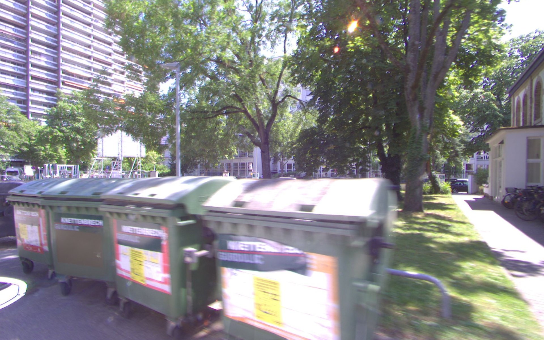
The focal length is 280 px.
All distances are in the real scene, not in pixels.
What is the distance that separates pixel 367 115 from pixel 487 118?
1768 centimetres

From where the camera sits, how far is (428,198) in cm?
1775

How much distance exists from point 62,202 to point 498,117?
113 ft

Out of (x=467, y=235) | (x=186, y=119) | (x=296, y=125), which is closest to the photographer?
(x=467, y=235)

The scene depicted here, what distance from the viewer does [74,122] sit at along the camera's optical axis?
32319 mm

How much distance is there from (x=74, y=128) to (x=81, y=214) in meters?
35.3

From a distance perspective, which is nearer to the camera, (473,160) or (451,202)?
(451,202)

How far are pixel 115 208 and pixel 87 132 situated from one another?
38.2 meters

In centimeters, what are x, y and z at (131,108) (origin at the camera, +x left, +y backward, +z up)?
(548, -1080, 248)

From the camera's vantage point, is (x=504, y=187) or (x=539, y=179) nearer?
(x=504, y=187)

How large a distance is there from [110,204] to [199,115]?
1145 cm

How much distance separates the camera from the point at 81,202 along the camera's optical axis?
10.6ft

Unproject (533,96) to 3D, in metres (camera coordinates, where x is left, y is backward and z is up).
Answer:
(-15.82, -16.85, 4.58)

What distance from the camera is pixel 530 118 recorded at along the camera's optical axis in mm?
17010

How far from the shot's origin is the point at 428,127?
936 centimetres

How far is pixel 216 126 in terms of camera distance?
17033mm

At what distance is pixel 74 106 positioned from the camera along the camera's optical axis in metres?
31.5

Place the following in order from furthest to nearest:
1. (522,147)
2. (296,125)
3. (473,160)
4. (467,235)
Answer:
1. (473,160)
2. (296,125)
3. (522,147)
4. (467,235)

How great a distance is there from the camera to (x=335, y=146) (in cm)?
1693

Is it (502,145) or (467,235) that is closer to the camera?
(467,235)

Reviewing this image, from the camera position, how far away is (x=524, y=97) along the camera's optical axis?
18.7 metres

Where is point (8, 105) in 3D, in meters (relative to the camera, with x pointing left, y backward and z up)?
(35.84, -37.72, 9.07)

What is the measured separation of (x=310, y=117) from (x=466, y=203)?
38.3 feet
